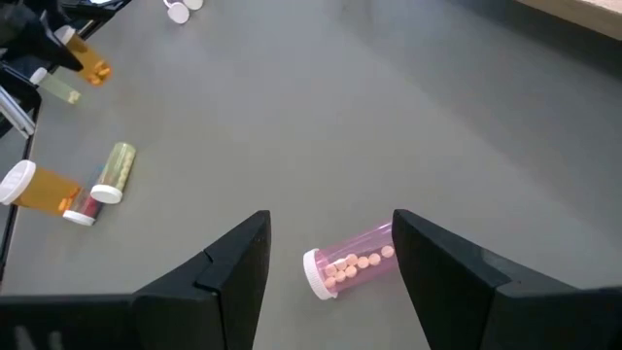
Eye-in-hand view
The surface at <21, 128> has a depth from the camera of 58.7 cm.
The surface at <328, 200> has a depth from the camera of 21.2 cm.
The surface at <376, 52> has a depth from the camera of 25.2 cm.
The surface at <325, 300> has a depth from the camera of 18.4 cm.
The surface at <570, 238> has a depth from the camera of 14.4 cm.
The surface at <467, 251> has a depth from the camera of 7.5 cm.
